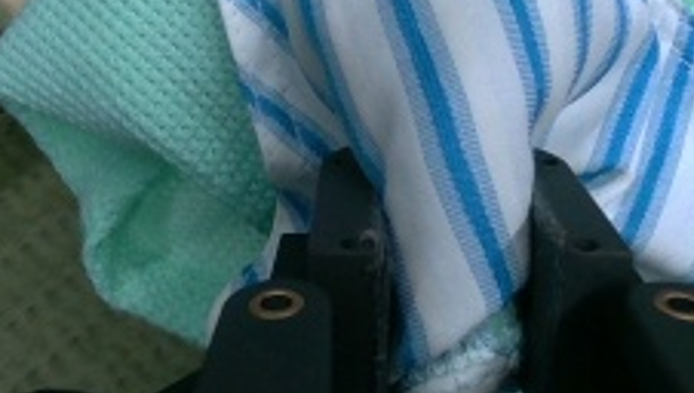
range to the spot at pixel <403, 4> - 8.7 cm.
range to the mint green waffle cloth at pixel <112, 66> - 11.1 cm.
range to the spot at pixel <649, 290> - 7.3 cm.
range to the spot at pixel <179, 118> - 11.4 cm.
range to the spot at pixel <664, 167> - 10.4 cm.
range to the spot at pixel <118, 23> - 11.1 cm.
